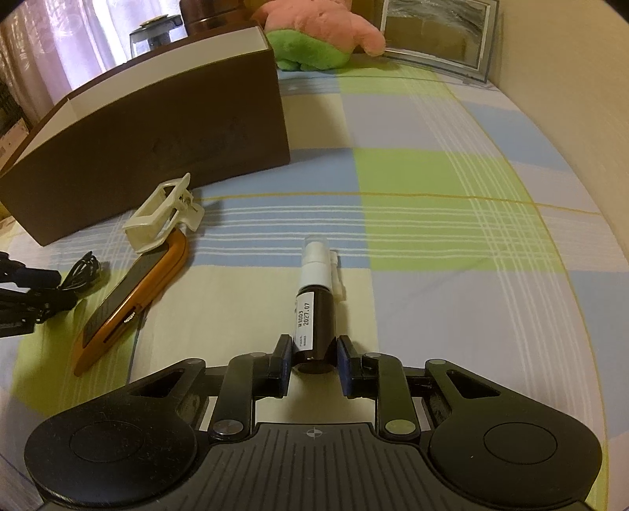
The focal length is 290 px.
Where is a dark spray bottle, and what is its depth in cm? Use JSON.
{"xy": [313, 346], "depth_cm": 13.0}
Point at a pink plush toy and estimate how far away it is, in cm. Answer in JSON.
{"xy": [311, 34], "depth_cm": 34.2}
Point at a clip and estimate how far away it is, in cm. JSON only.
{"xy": [147, 229], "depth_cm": 19.3}
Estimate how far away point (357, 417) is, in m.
0.150
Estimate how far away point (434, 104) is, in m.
0.330
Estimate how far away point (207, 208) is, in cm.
25.2
